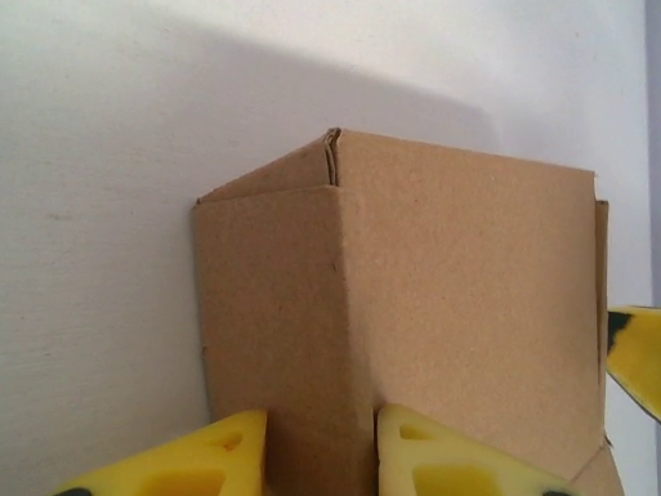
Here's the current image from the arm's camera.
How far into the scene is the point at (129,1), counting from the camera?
9 cm
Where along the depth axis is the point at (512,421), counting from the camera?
13 cm
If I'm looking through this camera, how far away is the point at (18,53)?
8 cm
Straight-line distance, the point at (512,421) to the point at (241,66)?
11 cm
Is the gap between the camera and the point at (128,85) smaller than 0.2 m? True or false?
true
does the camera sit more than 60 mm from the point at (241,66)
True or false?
true
